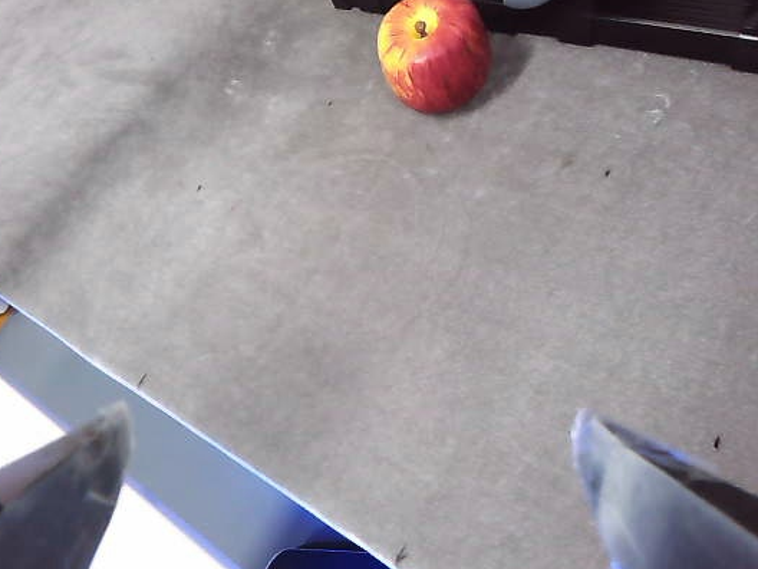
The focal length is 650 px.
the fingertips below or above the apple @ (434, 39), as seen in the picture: below
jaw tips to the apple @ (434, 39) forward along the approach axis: 31.2 cm
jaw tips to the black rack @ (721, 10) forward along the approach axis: 31.4 cm
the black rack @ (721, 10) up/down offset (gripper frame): up by 9.5 cm
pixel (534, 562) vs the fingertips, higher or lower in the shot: lower
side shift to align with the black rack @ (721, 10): right by 22.1 cm
